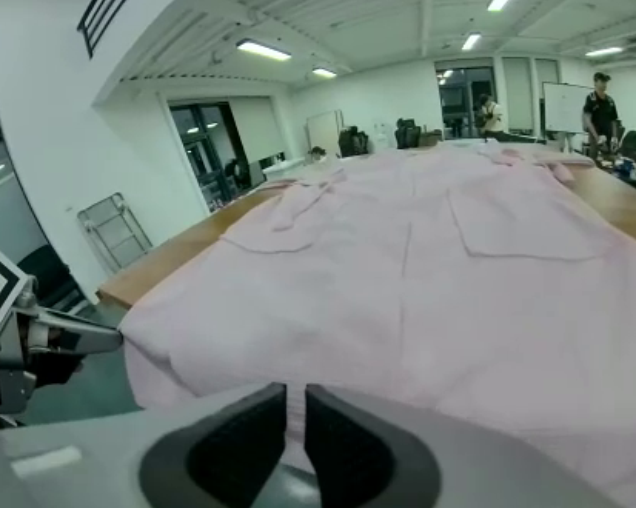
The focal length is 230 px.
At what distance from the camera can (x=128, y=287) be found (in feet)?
1.014

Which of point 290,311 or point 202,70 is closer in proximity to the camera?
point 290,311

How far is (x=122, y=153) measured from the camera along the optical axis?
2.443 m

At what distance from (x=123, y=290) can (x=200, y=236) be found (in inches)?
7.45

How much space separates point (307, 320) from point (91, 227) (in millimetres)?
3326

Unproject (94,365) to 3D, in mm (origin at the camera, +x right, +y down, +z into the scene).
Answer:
(-1788, 880, 1254)

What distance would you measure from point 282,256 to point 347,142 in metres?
6.115

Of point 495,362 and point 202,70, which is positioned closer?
point 495,362

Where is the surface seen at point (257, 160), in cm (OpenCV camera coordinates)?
(-143.6, -230.3, 539.5)

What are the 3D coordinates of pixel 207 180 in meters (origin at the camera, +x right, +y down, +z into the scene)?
(-2.145, -1.468, 4.173)

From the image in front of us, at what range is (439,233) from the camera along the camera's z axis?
22.7cm

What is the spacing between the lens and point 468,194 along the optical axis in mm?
299

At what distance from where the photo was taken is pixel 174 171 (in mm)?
3238

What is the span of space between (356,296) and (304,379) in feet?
0.231

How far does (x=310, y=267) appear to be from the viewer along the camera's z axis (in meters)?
0.220

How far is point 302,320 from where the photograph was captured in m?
0.160

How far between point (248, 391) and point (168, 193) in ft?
12.946

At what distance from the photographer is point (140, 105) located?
2605mm

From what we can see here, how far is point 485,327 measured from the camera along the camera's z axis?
0.120 meters

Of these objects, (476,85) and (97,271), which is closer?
(97,271)

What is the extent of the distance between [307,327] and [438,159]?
1.957 feet

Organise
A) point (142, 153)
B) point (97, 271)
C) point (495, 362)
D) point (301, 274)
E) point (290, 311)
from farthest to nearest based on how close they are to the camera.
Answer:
point (142, 153), point (97, 271), point (301, 274), point (290, 311), point (495, 362)

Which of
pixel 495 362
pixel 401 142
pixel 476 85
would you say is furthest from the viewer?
pixel 476 85
